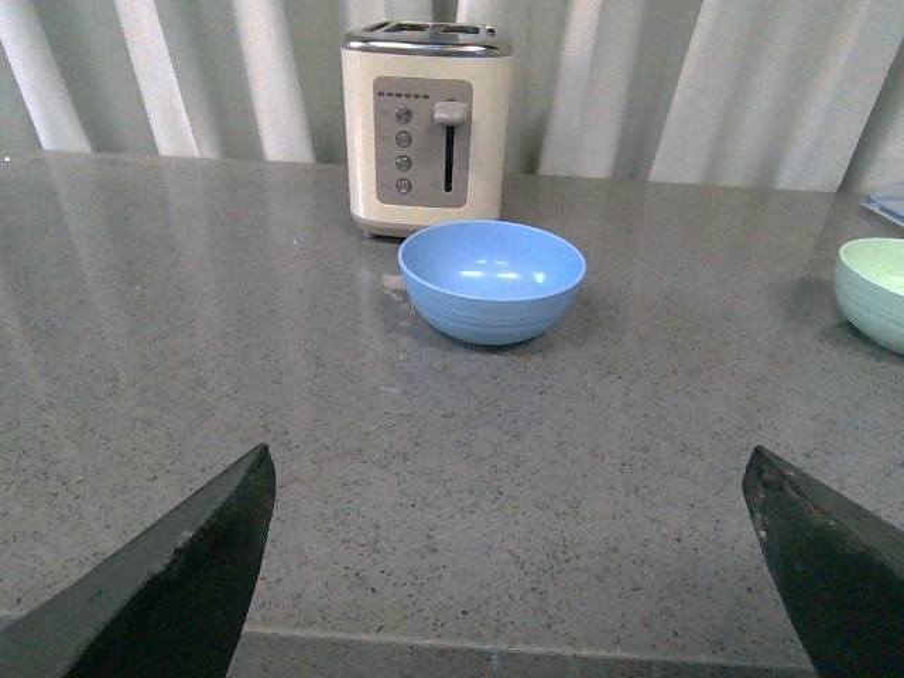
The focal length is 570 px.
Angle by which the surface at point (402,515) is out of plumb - 90 deg
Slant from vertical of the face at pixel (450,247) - 20 deg
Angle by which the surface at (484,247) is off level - 72 deg
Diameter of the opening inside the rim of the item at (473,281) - 12.9cm
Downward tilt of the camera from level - 31 deg
